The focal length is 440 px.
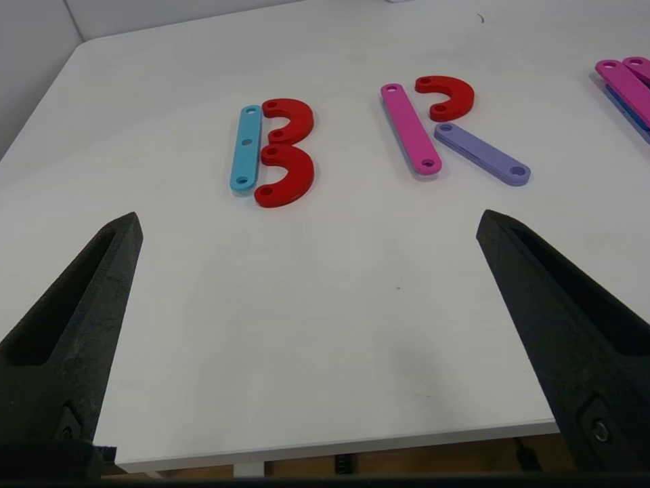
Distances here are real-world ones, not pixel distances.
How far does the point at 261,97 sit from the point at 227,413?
12.54 inches

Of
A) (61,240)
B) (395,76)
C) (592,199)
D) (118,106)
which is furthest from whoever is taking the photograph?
(118,106)

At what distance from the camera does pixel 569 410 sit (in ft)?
0.30

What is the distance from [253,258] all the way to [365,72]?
0.26m

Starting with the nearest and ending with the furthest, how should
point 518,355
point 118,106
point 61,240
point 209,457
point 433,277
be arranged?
point 209,457, point 518,355, point 433,277, point 61,240, point 118,106

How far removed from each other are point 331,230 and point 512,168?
0.14 m

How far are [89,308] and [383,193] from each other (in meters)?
0.26

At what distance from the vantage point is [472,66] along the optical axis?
0.43m

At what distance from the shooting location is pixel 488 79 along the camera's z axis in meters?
0.41

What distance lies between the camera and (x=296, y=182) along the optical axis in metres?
0.33

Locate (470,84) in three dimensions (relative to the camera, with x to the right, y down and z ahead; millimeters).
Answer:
(131, -145, 409)

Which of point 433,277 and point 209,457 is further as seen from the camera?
point 433,277

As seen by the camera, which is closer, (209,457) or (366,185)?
(209,457)

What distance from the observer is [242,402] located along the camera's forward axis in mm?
227

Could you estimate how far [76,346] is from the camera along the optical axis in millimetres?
77

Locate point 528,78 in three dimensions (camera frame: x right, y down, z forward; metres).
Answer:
(0.179, -0.147, 0.404)

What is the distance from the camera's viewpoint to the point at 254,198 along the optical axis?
33.4 cm

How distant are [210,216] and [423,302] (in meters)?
0.17

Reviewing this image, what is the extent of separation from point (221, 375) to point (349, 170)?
18.5 centimetres

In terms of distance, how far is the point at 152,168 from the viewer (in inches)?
14.77

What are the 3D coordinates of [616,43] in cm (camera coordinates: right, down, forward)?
(26.7, -18.5, 42.7)

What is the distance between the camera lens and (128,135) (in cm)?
41.8
